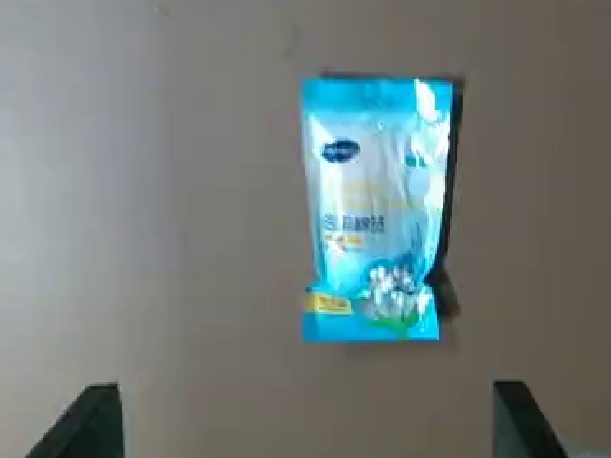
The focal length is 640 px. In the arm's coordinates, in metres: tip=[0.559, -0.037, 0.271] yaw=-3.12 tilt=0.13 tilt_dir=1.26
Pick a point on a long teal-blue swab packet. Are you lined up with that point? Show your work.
Long teal-blue swab packet: at (375, 133)
Going straight down, the gripper lands at: (352, 156)
Error right in the image ≈ 0.014 m
Error up in the image ≈ 0.014 m
Image right, in the arm's axes = (cos(yaw), sin(yaw)) = (cos(-3.12), sin(-3.12)) = (-1.000, -0.022)
Image up, in the arm's axes = (-sin(yaw), cos(yaw)) = (0.022, -1.000)
Move = error right · image right + error up · image up = 0.014 · (-1.000, -0.022) + 0.014 · (0.022, -1.000) = (-0.014, -0.014) m
Goal = tip + move = (0.559, -0.037) + (-0.014, -0.014) = (0.545, -0.051) m
Distance to move = √((-0.014)² + (-0.014)²) = 0.01980 m
Lined up (within 0.02 m)? 0.01980 < 0.02, so yes
